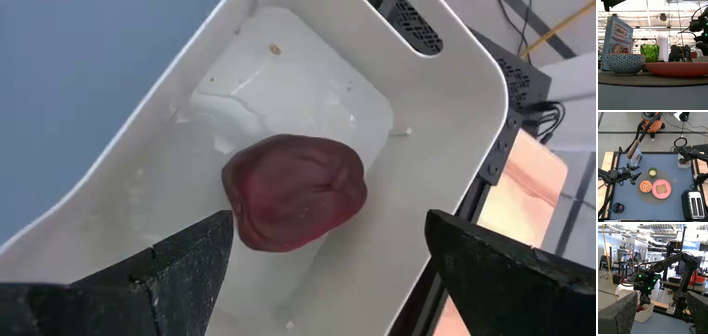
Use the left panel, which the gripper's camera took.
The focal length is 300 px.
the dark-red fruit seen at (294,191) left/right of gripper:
left
